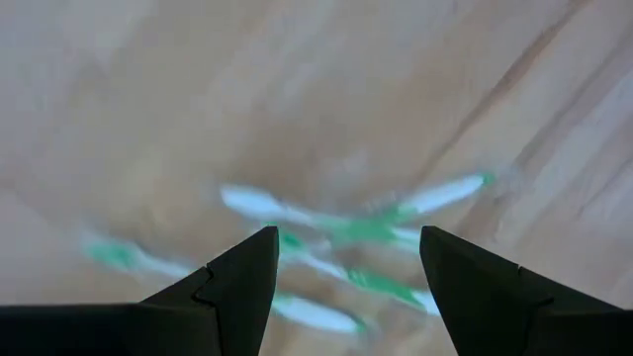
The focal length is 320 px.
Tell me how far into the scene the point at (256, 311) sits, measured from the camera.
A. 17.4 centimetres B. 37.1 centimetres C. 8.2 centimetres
C

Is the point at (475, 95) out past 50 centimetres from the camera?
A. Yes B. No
B

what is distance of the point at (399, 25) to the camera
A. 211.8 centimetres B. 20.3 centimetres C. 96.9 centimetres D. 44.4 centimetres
B

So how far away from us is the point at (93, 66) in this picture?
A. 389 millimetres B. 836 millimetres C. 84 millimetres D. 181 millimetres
D

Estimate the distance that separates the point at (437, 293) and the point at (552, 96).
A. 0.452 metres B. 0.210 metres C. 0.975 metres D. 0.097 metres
B

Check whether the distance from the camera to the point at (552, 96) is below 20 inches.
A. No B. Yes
B

